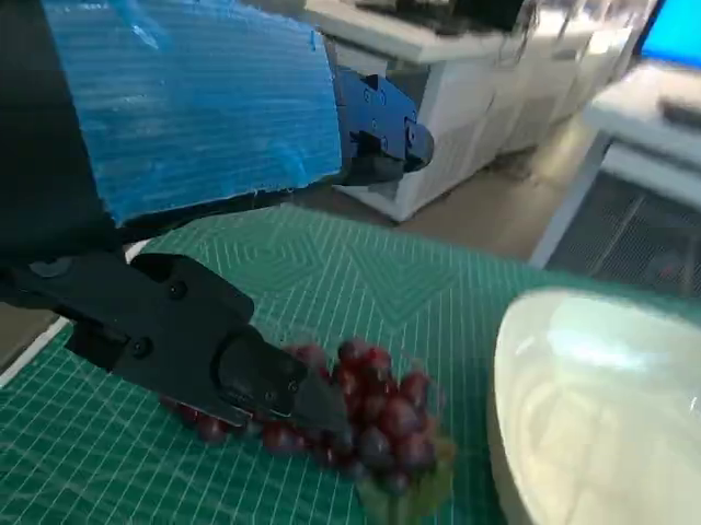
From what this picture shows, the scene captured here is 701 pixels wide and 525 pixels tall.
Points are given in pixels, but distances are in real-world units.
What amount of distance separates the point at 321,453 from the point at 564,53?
2.322 m

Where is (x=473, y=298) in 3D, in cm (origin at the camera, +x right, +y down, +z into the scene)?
(11.5, 3.0, 39.5)

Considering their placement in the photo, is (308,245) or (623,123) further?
(623,123)

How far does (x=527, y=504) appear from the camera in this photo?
0.624ft

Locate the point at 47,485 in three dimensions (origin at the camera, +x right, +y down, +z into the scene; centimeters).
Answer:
(-15.0, 10.9, 21.1)

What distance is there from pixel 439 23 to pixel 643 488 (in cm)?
143.4

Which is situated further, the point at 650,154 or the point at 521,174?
the point at 521,174

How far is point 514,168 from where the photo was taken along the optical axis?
227.4cm

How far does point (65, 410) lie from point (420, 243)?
12.95 inches

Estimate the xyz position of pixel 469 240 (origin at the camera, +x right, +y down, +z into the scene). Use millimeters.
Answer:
(447, -94, 1596)

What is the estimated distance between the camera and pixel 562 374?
33.1 cm

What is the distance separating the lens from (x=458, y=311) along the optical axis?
0.375m

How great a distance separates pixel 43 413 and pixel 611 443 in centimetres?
35.8

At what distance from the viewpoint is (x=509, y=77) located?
1.683 meters

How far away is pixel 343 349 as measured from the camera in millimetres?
249

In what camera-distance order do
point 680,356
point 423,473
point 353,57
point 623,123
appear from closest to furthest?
point 423,473, point 680,356, point 623,123, point 353,57

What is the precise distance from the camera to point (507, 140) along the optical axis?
213.2cm

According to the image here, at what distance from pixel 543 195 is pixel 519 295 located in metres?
1.869

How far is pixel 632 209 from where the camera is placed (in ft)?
3.769

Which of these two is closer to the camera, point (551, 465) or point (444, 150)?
point (551, 465)

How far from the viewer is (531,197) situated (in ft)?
6.617

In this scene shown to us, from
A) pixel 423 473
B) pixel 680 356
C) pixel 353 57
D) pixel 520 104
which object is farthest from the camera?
pixel 520 104

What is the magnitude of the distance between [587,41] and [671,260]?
5.053 ft
